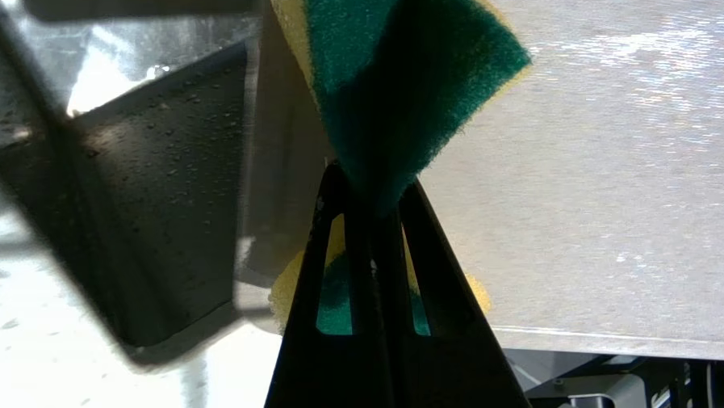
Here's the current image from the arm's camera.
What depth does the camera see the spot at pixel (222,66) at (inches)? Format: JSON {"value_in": 13.9}
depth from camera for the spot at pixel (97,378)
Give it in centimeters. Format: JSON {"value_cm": 19.2}
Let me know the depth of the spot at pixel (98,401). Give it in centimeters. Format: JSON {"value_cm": 19.5}
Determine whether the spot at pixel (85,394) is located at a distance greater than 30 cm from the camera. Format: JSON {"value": false}
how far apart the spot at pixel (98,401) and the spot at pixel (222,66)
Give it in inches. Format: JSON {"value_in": 9.2}
